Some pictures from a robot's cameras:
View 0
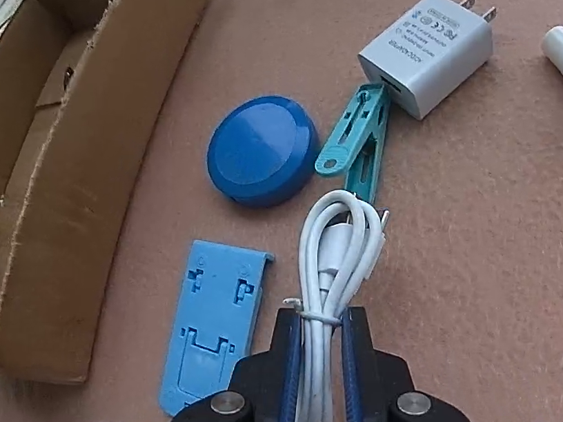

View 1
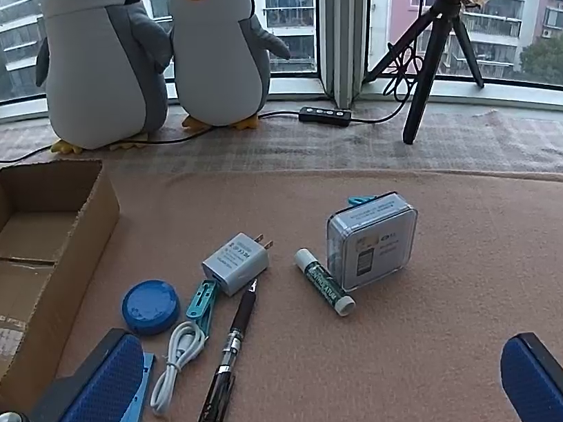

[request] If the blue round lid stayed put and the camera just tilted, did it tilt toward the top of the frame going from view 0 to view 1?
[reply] Yes.
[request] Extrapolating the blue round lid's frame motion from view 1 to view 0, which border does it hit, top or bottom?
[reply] Top.
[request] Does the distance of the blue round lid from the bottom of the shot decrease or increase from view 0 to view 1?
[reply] Decrease.
